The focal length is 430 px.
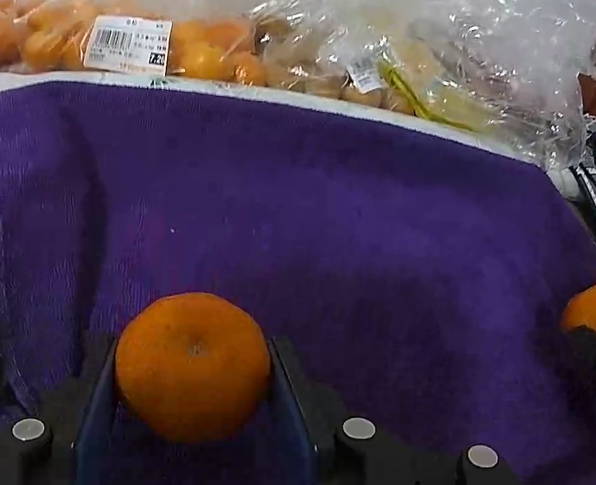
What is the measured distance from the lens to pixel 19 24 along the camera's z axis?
21.9cm

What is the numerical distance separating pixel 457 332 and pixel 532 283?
85mm

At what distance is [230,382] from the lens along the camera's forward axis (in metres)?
0.095

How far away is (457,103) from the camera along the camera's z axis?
28.2 centimetres

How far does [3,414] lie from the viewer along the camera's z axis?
8.7 cm

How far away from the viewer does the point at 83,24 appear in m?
0.225

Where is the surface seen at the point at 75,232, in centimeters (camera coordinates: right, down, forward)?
(-8.0, -0.4, 14.0)

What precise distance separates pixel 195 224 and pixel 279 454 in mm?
101

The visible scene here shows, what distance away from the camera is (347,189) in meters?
0.229

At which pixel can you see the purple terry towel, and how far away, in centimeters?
(304, 229), 20.0 centimeters

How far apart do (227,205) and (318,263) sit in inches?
1.94

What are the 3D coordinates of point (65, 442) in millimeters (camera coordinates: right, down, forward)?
(-42, 39, 66)

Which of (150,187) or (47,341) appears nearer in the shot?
(47,341)

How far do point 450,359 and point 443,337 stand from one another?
1.1 centimetres

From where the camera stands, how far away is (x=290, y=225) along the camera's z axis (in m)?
0.199

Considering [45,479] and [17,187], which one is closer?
[45,479]

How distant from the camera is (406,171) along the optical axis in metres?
0.244
